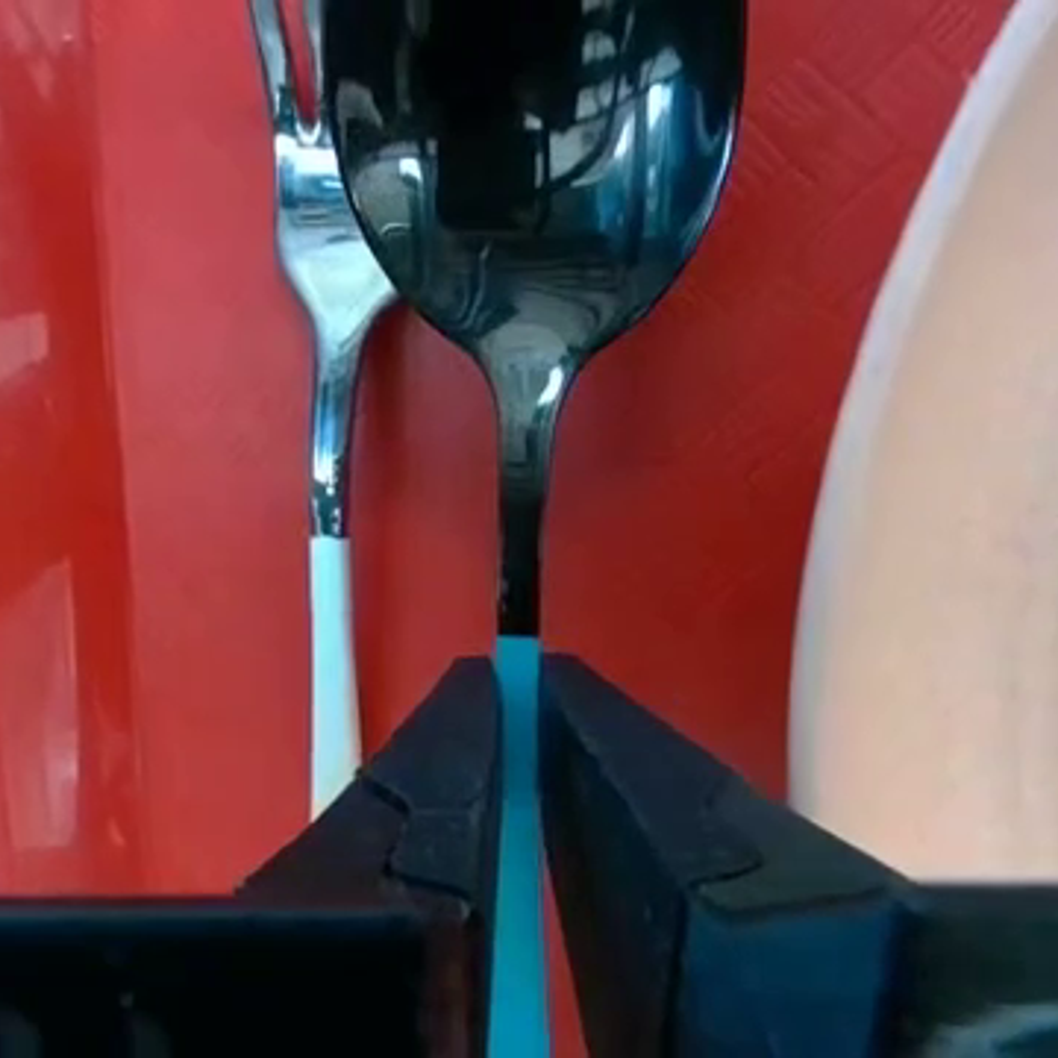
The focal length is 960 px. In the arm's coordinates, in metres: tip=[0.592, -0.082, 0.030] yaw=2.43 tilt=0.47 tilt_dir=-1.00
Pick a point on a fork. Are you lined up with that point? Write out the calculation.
Fork: at (327, 351)
Where the gripper would land: (585, 631)
Offset right in the image ≈ -0.036 m
Offset up in the image ≈ 0.037 m
Image right, in the arm's axes = (cos(yaw), sin(yaw)) = (cos(2.43), sin(2.43)) = (-0.757, 0.653)
Image up, in the arm's axes = (-sin(yaw), cos(yaw)) = (-0.653, -0.757)
Move = offset right · image right + offset up · image up = -0.036 · (-0.757, 0.653) + 0.037 · (-0.653, -0.757) = (0.003, -0.052) m
Goal = tip + move = (0.592, -0.082) + (0.003, -0.052) = (0.595, -0.134) m
Length of the move = √(0.003² + (-0.052)²) = 0.052 m
Lined up (within 0.02 m)? 0.052 ≥ 0.02, so no
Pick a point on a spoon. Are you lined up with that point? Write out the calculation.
Spoon: at (536, 177)
Where the gripper would land: (585, 631)
Offset right in the image ≈ 0.001 m
Offset up in the image ≈ 0.055 m
Image right, in the arm's axes = (cos(yaw), sin(yaw)) = (cos(2.43), sin(2.43)) = (-0.757, 0.653)
Image up, in the arm's axes = (-sin(yaw), cos(yaw)) = (-0.653, -0.757)
Move = offset right · image right + offset up · image up = 0.001 · (-0.757, 0.653) + 0.055 · (-0.653, -0.757) = (-0.037, -0.041) m
Goal = tip + move = (0.592, -0.082) + (-0.037, -0.041) = (0.555, -0.123) m
Length of the move = √((-0.037)² + (-0.041)²) = 0.055 m
Lined up (within 0.02 m)? 0.055 ≥ 0.02, so no
